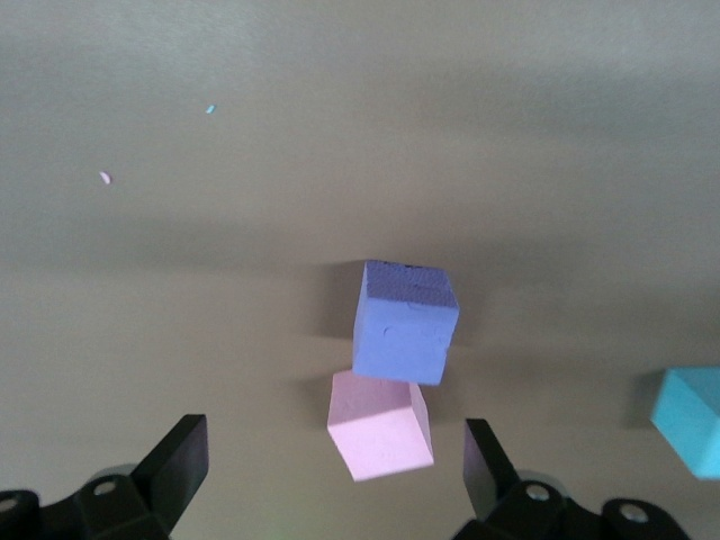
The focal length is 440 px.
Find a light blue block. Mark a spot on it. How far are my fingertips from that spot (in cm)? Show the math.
Where the fingertips would meet: pixel (336, 439), depth ≈ 16.4 cm
Light blue block: pixel (686, 415), depth ≈ 33.8 cm
Forward = object depth - fingertip depth = 33.8 - 16.4 = 17.4 cm
Right of the fingertips ≈ 26.3 cm
Down from the fingertips ≈ 4.8 cm
Distance = sqrt(forward^2 + right^2 + down^2) = sqrt(17.4^2 + 26.3^2 + 4.8^2) = 31.9 cm
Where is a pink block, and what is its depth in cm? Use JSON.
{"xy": [378, 426], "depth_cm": 30.7}
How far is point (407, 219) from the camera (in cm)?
30.0
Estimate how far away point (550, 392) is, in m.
0.36
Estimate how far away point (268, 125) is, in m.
0.27
